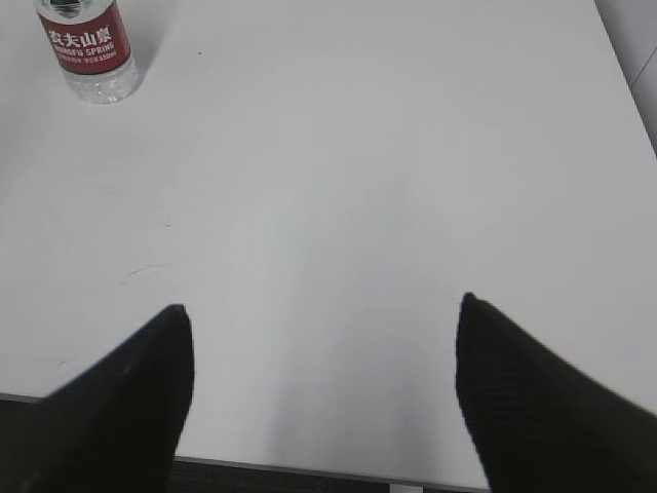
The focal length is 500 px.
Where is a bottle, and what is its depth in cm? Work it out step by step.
Pixel: (90, 51)
Edge pixels: (56, 57), (126, 33)
Apparent size = √((126 − 56)² + (57 − 33)²) = 74 px
True size ≈ 5.9 cm
Depth = focal length × true size ÷ apparent size = 500 × 5.9 ÷ 74 = 39.9 cm
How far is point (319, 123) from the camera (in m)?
0.462
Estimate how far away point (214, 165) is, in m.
0.425
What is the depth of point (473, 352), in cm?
10.9
